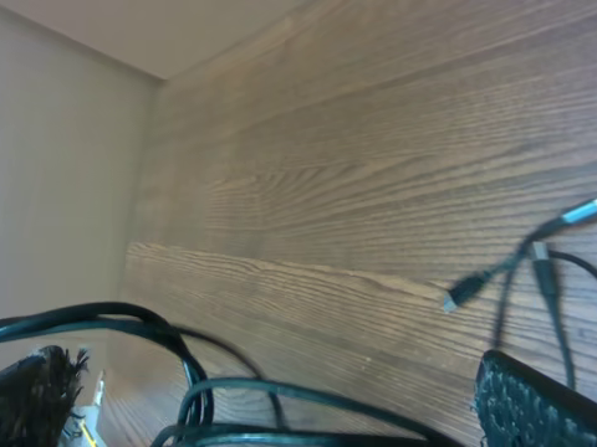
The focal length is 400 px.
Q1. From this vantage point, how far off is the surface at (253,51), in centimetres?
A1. 66.6

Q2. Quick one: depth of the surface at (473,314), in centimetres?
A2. 33.6

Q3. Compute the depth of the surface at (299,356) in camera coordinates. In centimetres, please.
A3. 46.8

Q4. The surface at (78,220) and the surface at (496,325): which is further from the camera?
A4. surface at (78,220)

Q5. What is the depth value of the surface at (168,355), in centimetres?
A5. 69.4

